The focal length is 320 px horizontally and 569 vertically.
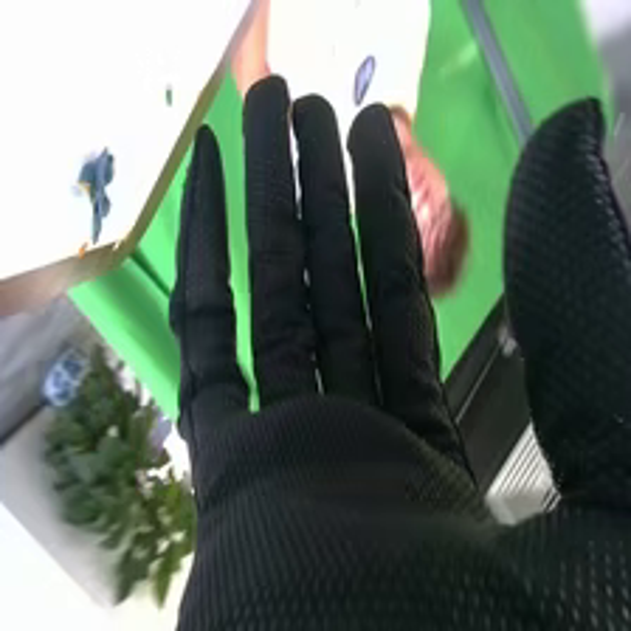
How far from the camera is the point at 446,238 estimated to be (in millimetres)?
806

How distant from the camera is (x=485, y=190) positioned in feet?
4.603

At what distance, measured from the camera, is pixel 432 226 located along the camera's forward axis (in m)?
0.792

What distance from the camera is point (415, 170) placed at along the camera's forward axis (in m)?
0.773
